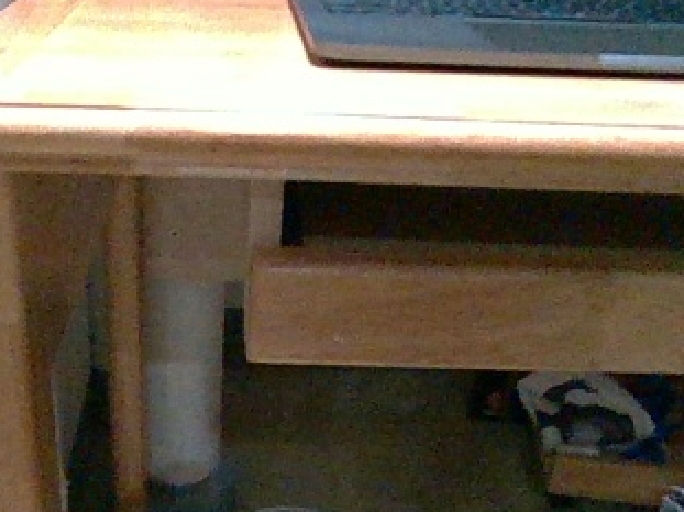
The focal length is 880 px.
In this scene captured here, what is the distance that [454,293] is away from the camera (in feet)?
1.290

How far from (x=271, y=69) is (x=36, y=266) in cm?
14.0

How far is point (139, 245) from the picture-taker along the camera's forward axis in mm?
645

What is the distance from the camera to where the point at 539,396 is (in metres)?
1.367

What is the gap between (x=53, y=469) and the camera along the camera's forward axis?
437 mm

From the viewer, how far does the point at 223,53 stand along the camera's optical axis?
1.419 ft

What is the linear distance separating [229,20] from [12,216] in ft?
0.668

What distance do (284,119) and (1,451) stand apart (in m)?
0.211

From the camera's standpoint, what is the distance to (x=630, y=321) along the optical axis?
0.407 meters

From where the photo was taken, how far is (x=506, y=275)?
1.293 ft

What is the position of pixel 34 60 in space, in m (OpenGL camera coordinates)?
(-0.140, 0.089, -0.395)

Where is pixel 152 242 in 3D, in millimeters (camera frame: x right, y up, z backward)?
(-123, 8, -564)

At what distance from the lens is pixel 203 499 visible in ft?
3.642

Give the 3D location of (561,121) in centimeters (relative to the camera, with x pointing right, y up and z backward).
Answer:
(8.4, 5.1, -35.9)

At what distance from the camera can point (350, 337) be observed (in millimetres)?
396

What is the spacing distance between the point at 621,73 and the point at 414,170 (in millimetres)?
141

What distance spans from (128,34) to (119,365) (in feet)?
1.728
